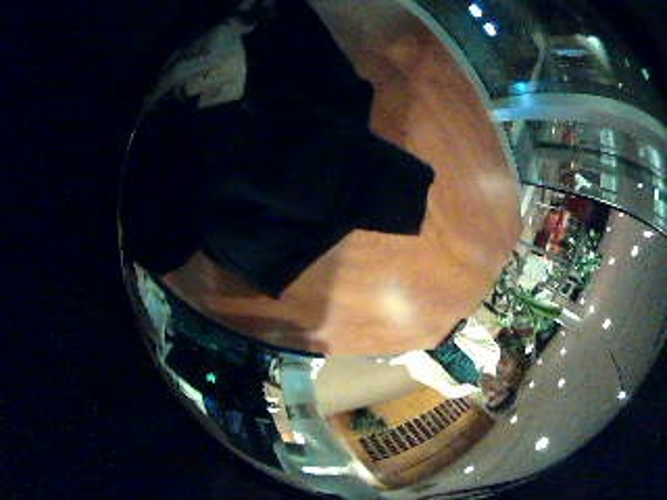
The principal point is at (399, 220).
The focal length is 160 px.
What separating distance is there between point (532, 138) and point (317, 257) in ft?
4.294

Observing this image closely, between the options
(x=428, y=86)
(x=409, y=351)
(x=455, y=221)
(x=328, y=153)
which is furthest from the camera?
(x=409, y=351)

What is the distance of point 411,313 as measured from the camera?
329mm

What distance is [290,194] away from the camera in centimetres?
13.8

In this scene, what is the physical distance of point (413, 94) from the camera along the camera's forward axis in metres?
0.185

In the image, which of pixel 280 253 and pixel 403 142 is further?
pixel 403 142

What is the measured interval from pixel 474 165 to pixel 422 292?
0.289m

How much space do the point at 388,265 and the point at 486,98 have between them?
871mm

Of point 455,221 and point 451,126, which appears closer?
point 451,126

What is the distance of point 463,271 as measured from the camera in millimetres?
384

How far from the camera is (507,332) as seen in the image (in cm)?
436.4

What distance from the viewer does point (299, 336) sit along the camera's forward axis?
204mm

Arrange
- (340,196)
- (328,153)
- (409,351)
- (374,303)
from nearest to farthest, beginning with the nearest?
(328,153)
(340,196)
(374,303)
(409,351)

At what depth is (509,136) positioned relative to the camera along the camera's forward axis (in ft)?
2.502

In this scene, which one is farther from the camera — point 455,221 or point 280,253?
point 455,221

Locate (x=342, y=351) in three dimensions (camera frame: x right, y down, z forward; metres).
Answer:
(-0.124, 0.285, 0.264)

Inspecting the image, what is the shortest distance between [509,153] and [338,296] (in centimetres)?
110.3

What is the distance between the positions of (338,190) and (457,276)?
1.143 feet

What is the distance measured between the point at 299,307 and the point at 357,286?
99mm

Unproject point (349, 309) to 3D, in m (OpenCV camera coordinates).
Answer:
(-0.087, 0.154, 0.240)

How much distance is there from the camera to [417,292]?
314 millimetres

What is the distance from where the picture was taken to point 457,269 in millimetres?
364

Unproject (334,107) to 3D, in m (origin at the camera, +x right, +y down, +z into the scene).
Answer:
(-0.068, -0.117, 0.132)
